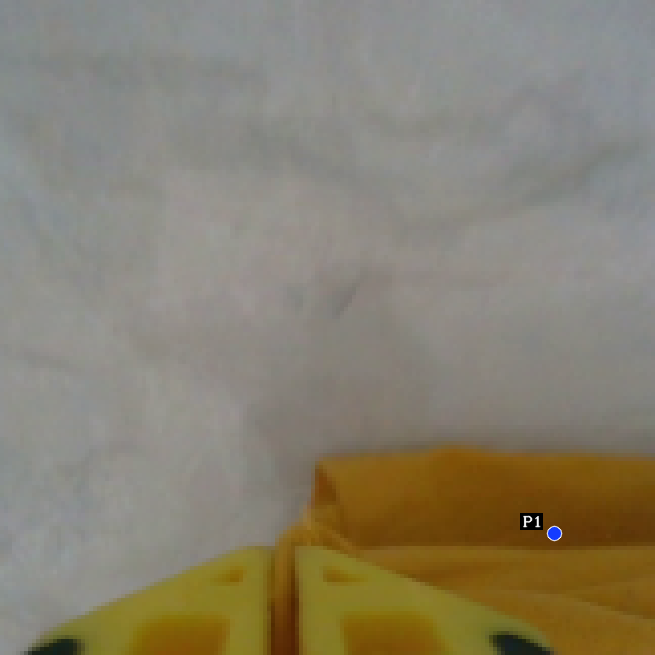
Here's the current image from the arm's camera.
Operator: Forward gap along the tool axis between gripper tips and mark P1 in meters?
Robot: 0.045
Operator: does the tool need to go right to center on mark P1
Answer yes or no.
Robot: yes
